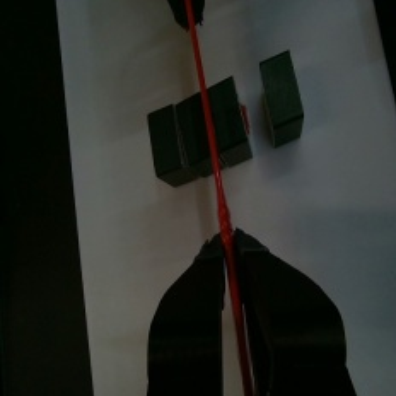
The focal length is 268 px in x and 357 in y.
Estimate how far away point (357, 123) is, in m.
0.21
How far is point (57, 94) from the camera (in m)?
0.27
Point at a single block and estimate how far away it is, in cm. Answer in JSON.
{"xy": [282, 98], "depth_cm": 18.0}
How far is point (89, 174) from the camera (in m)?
0.25
